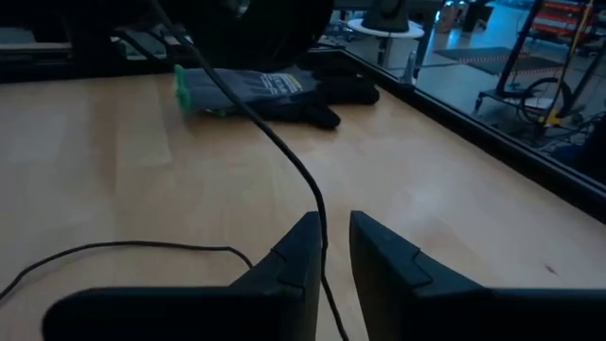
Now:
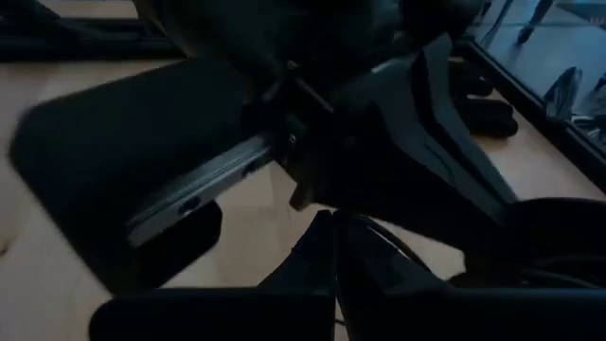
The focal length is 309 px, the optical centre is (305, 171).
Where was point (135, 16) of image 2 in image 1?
[31, 49]
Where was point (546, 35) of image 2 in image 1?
[433, 72]
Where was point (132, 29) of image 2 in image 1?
[26, 56]
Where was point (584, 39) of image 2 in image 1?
[459, 73]
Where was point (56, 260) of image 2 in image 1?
out of view
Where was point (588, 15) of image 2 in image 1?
[457, 58]
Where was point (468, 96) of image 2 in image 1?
[337, 77]
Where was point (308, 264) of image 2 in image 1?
on the gripper
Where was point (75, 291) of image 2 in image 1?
out of view
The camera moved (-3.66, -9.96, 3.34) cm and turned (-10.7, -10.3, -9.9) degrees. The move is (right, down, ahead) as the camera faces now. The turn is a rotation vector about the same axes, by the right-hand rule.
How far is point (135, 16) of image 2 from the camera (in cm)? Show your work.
In image 1: (31, 49)
Lens distortion: small
With the camera's turn undone = (31, 49) rotated by (10.7, 10.3, 9.9) degrees = (123, -44)
Disparity in y = -44 − 16 = -60 px
Pixels from centre = -44 − 171 = -215 px
Depth = (focal length × move down − pixels from centre × move ahead) ÷ disparity = (309 × (-9.96) − (-215) × 3.34) ÷ (-60) = (-3077.64 − (-718.1)) ÷ (-60) = -2359.54 ÷ (-60) = 39.3 cm
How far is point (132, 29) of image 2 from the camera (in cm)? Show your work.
In image 1: (26, 56)
Lens distortion: small
With the camera's turn undone = (26, 56) rotated by (10.7, 10.3, 9.9) degrees = (119, -37)
Disparity in y = -37 − 29 = -66 px
Pixels from centre = -37 − 171 = -208 px
Depth = (focal length × move down − pixels from centre × move ahead) ÷ disparity = (309 × (-9.96) − (-208) × 3.34) ÷ (-66) = (-3077.64 − (-694.72)) ÷ (-66) = -2382.92 ÷ (-66) = 36.1 cm
